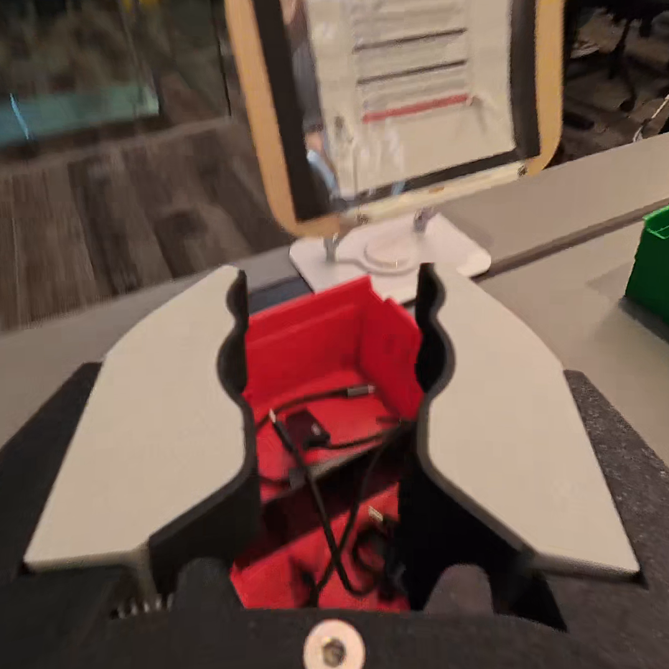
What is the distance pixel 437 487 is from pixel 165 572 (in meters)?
0.038

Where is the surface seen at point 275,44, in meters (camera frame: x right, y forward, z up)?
(-0.047, 0.389, 0.234)

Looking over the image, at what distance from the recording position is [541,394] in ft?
0.284

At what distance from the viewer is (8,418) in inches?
19.12

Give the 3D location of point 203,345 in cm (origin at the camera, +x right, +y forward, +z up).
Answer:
(-2.5, 9.7, -0.2)

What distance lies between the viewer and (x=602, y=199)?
729mm

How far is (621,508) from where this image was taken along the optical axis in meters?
0.069

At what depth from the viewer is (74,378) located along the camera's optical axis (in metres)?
0.089

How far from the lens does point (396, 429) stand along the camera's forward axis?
360 millimetres

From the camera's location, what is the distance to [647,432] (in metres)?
0.452

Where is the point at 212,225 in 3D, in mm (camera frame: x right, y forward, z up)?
(-494, 2017, 449)

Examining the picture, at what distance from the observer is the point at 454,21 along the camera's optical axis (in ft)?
1.442

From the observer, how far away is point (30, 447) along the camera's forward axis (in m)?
0.077
